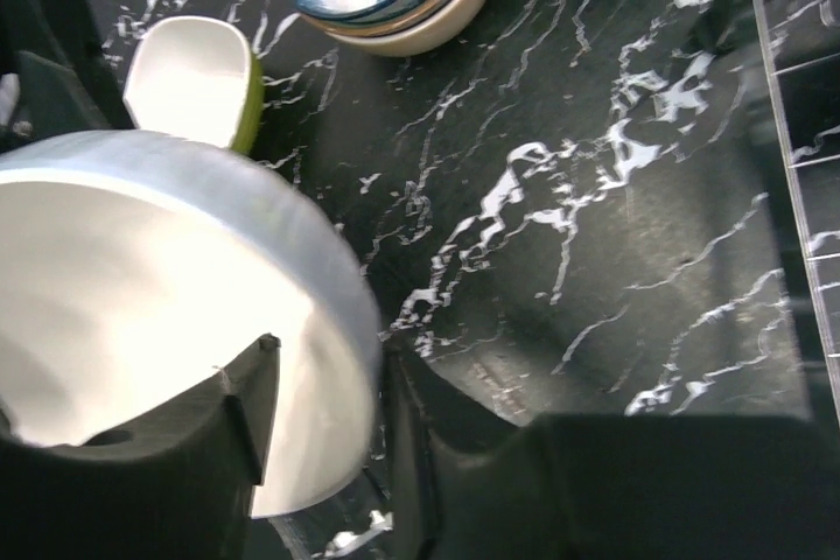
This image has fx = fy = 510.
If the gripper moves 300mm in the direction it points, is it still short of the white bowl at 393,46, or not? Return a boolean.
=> False
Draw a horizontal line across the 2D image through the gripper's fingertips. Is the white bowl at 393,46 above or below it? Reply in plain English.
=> In the 2D image, the white bowl at 393,46 is above the gripper's fingertips.
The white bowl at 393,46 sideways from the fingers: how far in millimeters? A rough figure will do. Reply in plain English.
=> Something like 30mm right.
